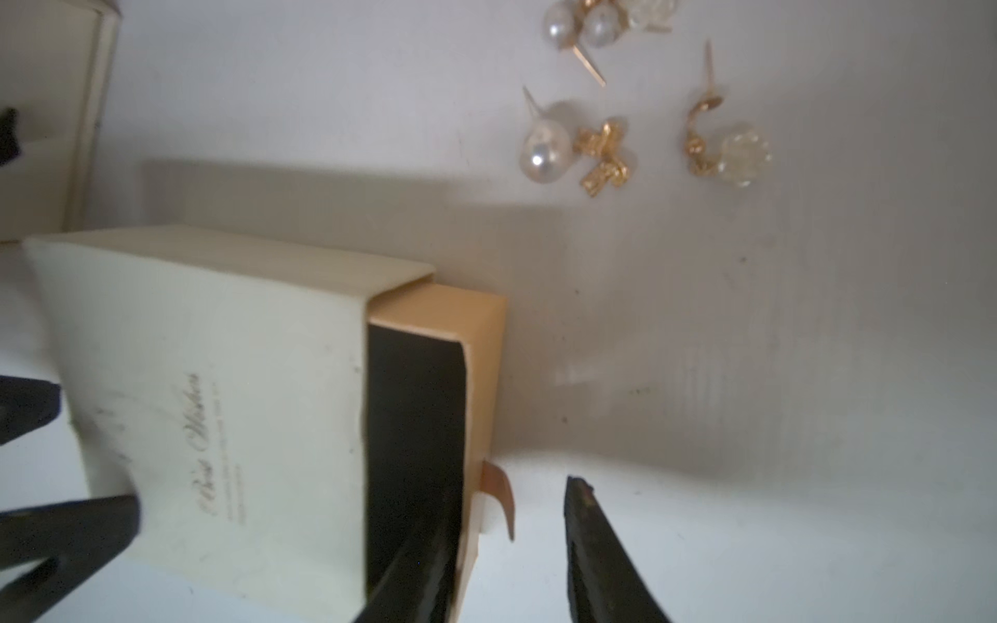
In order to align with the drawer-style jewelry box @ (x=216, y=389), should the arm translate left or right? left
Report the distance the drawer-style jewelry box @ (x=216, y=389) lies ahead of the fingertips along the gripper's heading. 7 mm
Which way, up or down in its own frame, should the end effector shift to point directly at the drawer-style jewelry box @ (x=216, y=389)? up
